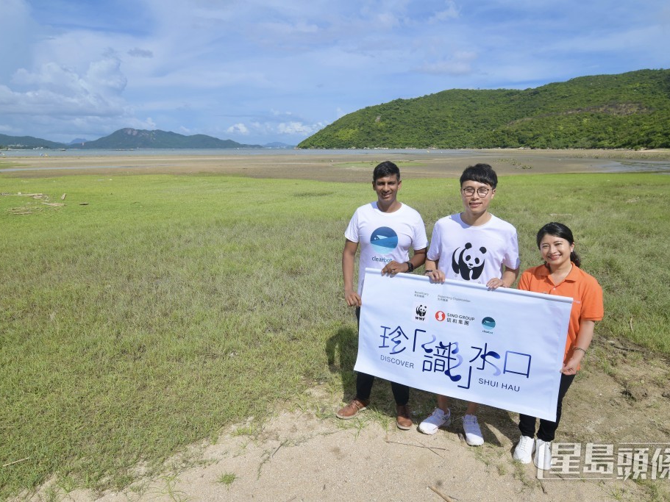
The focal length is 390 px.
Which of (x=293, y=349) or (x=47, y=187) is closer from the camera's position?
(x=293, y=349)

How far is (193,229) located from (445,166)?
37956 mm

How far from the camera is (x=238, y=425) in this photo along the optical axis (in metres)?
3.63

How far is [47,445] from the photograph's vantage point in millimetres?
3285

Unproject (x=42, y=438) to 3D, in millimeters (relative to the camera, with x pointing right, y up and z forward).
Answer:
(-2516, -1611, 3357)

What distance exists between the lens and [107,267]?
8.14 meters

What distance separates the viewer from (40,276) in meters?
7.57

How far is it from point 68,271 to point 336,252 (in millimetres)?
5640

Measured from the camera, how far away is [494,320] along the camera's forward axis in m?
3.06

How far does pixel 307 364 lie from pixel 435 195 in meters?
15.2

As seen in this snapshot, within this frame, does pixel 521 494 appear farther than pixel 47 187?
No

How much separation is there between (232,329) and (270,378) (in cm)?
139

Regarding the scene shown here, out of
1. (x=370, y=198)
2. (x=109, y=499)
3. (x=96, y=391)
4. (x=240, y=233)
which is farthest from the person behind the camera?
(x=370, y=198)

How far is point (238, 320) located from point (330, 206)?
10593mm

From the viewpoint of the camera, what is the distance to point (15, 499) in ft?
9.32

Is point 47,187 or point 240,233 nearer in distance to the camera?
point 240,233

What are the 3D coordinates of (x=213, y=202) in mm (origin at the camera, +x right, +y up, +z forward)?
(-5413, 2163, 17442)

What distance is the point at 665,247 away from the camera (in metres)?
8.86

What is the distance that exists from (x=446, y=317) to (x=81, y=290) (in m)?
6.50

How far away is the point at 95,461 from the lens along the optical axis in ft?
10.3

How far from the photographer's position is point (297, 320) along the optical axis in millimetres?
5802

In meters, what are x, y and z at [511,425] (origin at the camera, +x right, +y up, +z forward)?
(1.65, -1.64, 3.68)

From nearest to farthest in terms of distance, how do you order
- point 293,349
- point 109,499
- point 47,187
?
point 109,499 < point 293,349 < point 47,187
